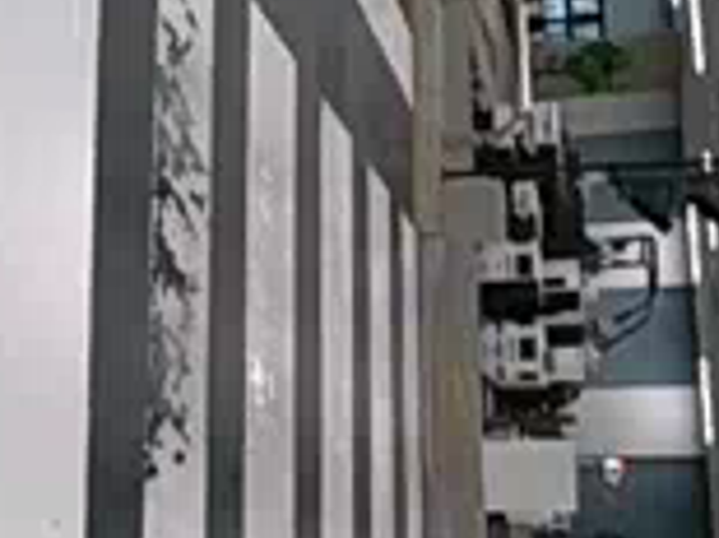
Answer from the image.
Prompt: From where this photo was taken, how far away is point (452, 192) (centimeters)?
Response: It's 687.7 cm away.

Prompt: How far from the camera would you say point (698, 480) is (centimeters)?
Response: Estimated at 1376.1 cm.

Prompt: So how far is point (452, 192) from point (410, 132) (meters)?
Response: Around 0.531 m.

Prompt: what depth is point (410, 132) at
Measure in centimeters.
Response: Around 663.8 cm.

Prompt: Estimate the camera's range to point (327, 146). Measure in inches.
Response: Roughly 173.0 in from the viewpoint.

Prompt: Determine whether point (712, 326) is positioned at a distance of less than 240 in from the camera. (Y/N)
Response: N.

